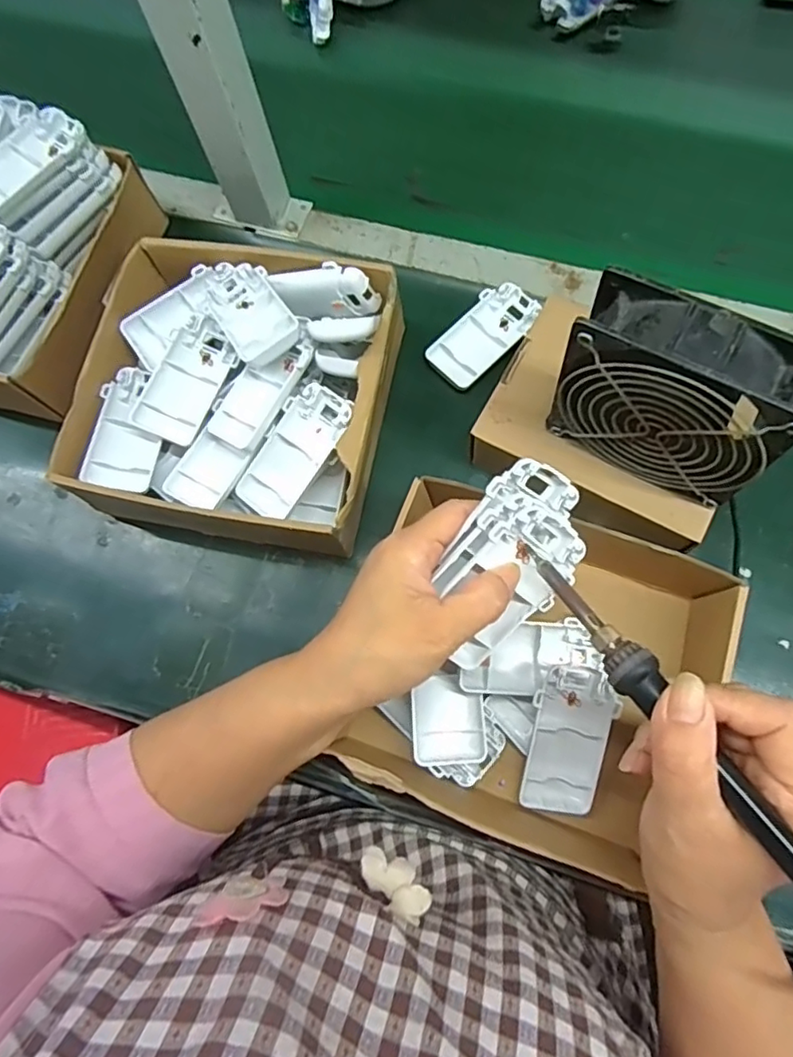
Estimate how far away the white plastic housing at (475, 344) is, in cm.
47.0
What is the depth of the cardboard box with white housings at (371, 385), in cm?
42.7
